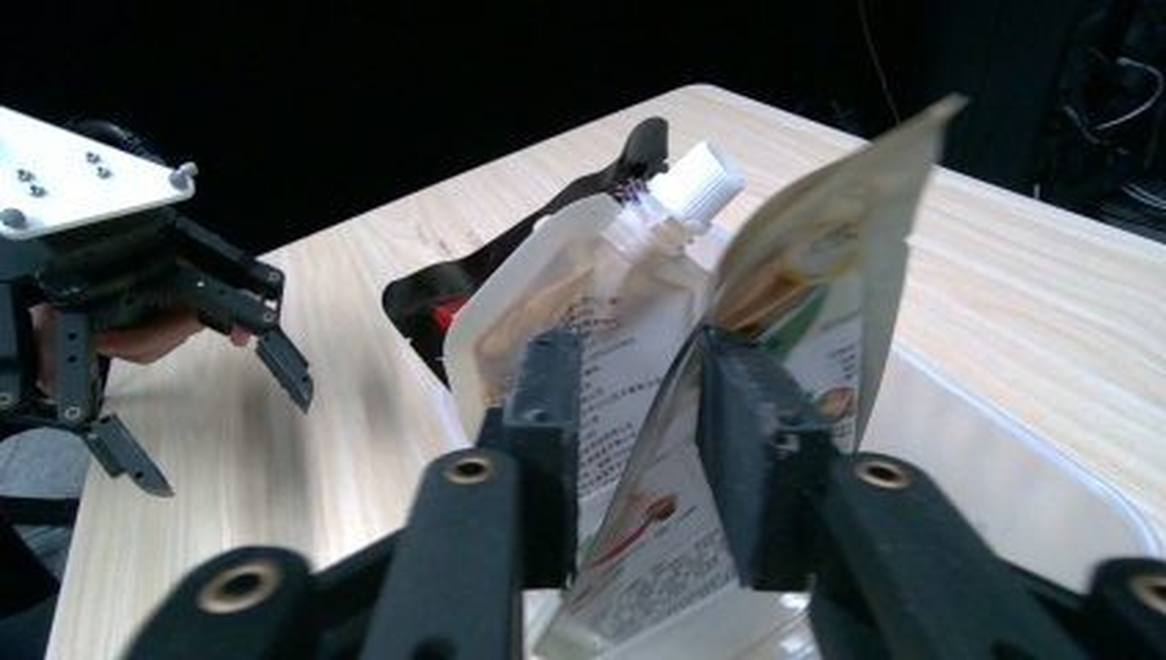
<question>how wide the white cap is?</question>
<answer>Roughly 1.9 centimeters</answer>
